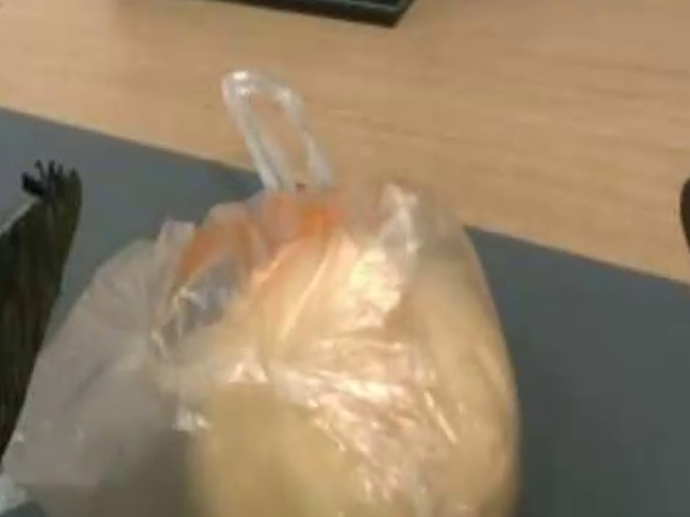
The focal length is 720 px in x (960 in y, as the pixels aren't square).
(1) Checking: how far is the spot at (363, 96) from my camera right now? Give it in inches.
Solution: About 13.5 in
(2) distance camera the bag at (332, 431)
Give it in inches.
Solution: About 5.6 in
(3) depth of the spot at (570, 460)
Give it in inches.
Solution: About 7.4 in
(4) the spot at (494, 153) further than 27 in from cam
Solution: Nope
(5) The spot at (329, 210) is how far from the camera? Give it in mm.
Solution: About 159 mm
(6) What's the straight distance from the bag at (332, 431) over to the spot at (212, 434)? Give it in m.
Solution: About 0.025 m
